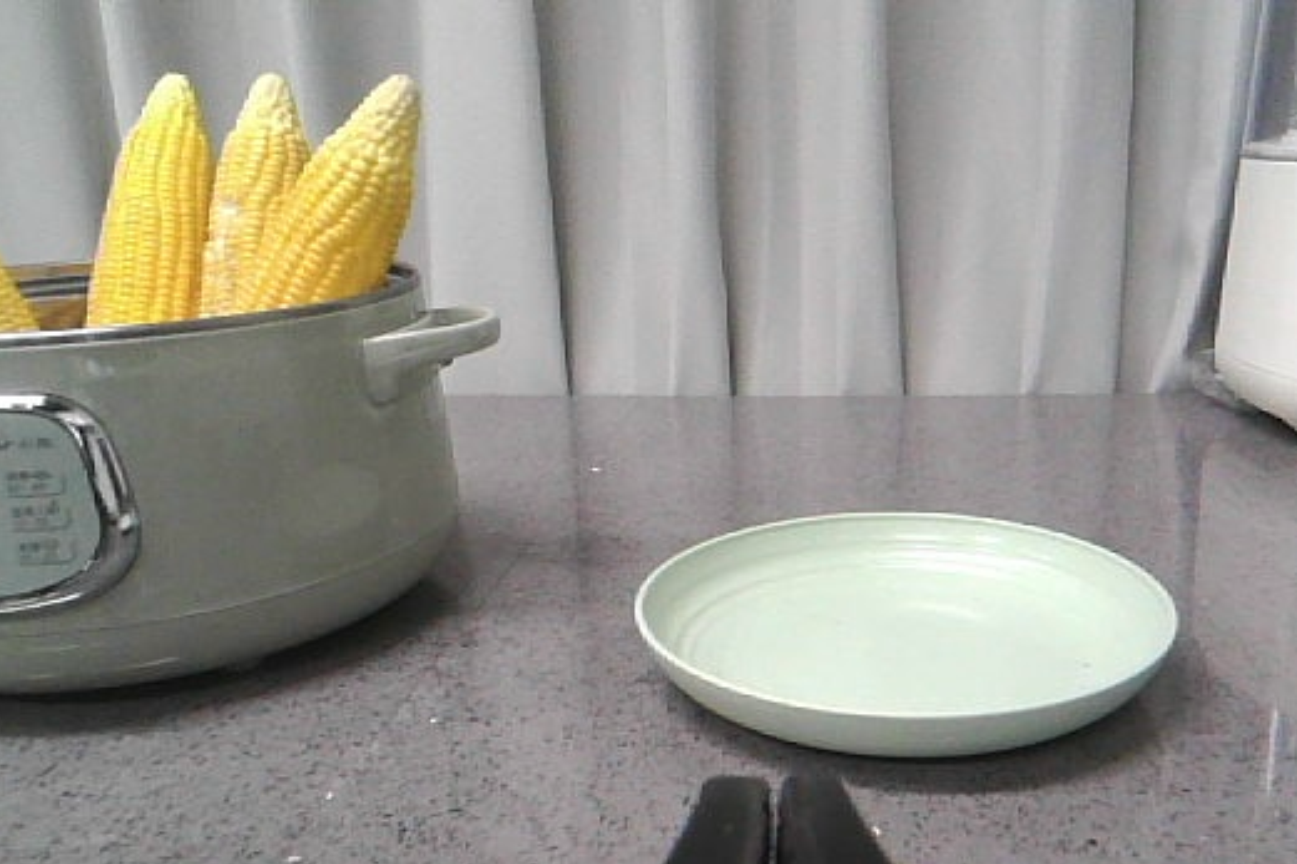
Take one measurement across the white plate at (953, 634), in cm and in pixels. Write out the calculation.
Physical span ≈ 18.4 cm
Endpoints: (643, 634), (1173, 634)
Span in pixels = 1173 - 643 = 530 px
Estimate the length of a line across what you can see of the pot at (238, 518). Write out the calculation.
Physical span ≈ 12.2 cm
Endpoints: (238, 317), (238, 661)
Span in pixels = 661 - 317 = 344 px
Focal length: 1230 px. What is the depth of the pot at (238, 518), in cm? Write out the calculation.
Depth = focal length · physical span / span in pixels = 1230 · 12.2 / 344 = 43.6 cm
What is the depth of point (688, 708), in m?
0.437
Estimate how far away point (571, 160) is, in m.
0.880
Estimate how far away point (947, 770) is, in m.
0.391
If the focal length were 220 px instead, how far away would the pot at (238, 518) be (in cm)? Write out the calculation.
Depth = focal length · physical span / span in pixels = 220 · 12.2 / 344 = 7.8 cm
